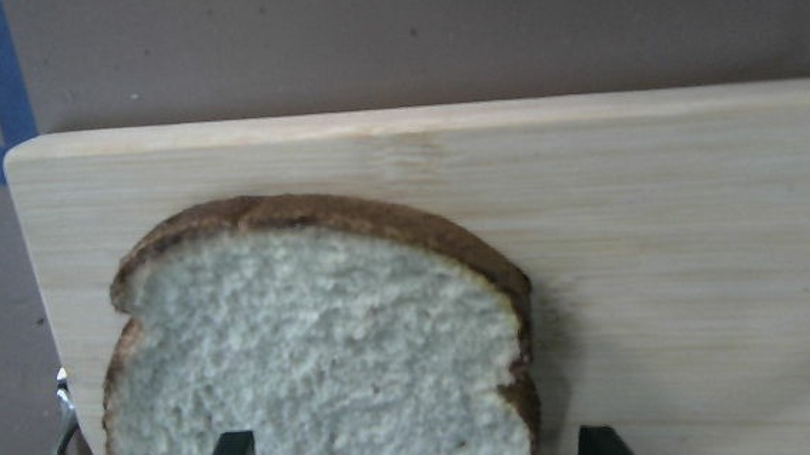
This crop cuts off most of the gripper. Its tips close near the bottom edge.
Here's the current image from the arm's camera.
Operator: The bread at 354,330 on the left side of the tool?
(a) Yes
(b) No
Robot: a
